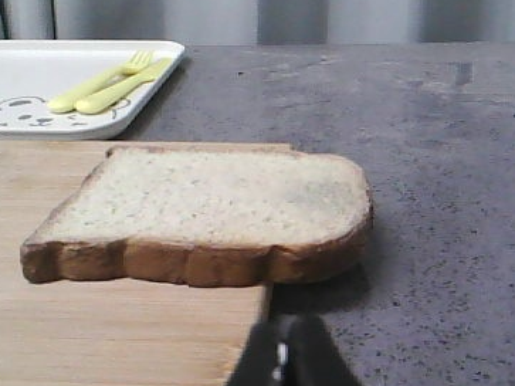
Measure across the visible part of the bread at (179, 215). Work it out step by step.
Physical size ≈ 13.7 cm
Endpoints: (50, 215), (370, 215)
Size in pixels = 370 − 50 = 320 px
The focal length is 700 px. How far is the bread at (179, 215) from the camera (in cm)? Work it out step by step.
Depth = focal length × physical size / size in pixels = 700 × 13.7 / 320 = 30.0 cm
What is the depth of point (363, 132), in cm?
48.5
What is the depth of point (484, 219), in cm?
36.1
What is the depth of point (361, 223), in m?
0.29
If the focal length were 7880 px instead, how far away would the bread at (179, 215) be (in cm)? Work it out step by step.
Depth = focal length × physical size / size in pixels = 7880 × 13.7 / 320 = 337.4 cm
